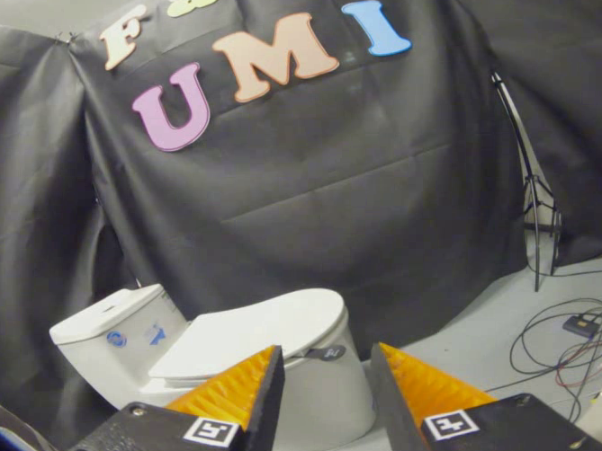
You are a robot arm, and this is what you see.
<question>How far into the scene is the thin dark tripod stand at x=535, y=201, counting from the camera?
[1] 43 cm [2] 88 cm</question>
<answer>2</answer>
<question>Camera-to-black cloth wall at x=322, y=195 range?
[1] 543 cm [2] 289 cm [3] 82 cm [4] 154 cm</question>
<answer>3</answer>
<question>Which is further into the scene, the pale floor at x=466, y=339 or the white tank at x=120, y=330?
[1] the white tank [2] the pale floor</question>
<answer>2</answer>
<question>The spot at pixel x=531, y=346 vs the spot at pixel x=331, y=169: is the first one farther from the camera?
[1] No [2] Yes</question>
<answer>1</answer>
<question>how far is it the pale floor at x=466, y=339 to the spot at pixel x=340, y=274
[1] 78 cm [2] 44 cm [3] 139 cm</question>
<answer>2</answer>
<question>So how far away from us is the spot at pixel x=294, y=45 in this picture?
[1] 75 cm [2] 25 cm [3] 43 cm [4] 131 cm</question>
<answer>1</answer>
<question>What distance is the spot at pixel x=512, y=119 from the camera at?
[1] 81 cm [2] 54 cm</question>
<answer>1</answer>
